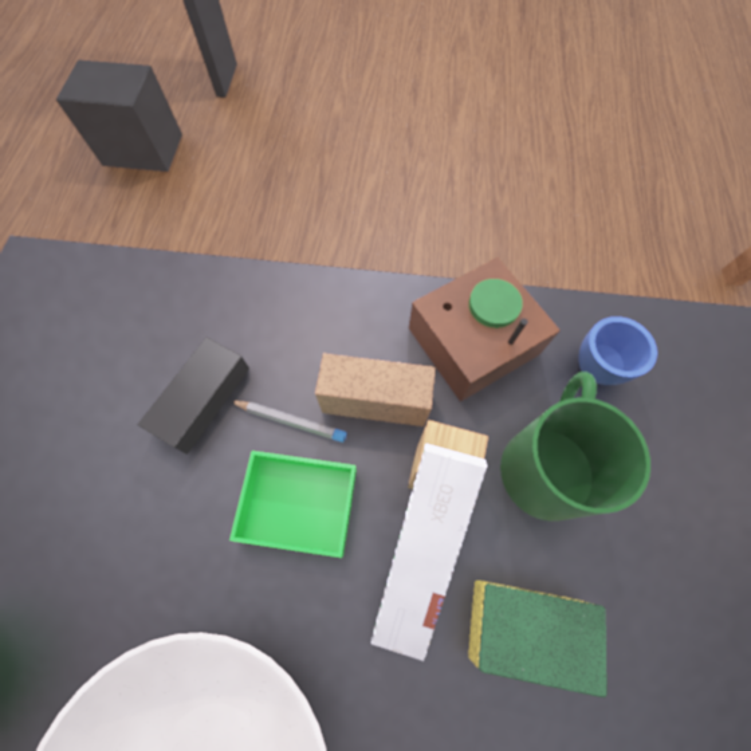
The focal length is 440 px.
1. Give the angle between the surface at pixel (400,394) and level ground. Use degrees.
0
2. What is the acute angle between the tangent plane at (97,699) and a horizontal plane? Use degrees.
67
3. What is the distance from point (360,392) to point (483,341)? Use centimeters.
11.8
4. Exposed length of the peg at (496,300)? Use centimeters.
0.9
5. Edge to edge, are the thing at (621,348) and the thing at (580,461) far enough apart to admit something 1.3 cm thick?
Yes
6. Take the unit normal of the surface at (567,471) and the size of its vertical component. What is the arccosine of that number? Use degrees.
0
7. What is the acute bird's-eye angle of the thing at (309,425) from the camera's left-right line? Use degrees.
18
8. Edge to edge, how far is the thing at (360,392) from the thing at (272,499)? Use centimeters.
4.9
